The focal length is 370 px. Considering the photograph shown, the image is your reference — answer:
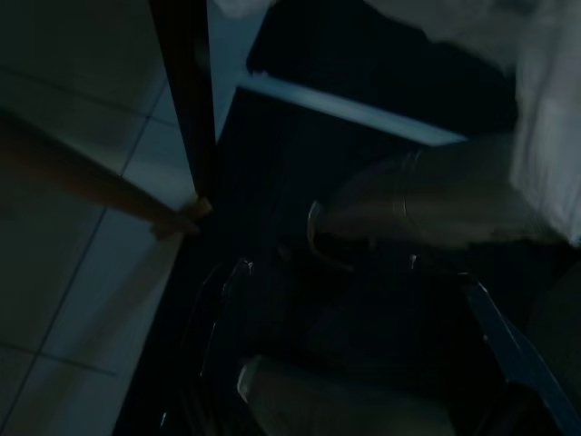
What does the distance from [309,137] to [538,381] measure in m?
0.91

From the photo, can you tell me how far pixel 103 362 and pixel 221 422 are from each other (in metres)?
0.81

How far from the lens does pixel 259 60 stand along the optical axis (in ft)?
3.28

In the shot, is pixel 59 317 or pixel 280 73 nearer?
pixel 59 317

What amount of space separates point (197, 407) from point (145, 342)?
779mm

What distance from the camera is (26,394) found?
0.69 m

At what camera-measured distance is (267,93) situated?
974 mm

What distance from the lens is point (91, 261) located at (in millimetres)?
775

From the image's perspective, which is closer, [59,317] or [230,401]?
[230,401]

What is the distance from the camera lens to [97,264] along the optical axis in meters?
0.78

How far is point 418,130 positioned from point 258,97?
1.470 feet

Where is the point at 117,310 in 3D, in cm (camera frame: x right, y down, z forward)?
(-38.5, 20.3, 75.6)

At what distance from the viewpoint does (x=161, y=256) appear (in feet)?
2.64

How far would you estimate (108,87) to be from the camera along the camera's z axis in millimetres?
899

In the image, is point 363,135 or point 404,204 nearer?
point 404,204

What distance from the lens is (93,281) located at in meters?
0.76

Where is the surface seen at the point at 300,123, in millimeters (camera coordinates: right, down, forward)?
(-1, -232, 961)
